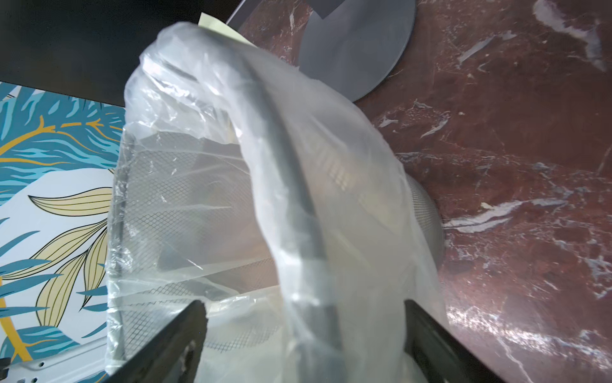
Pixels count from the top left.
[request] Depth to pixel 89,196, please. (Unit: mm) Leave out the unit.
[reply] 581
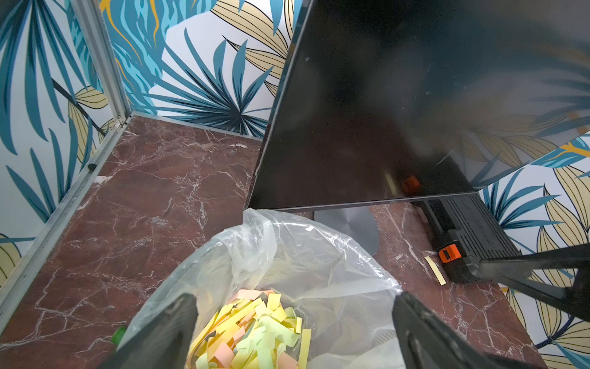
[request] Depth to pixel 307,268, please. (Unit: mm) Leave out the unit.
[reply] 262
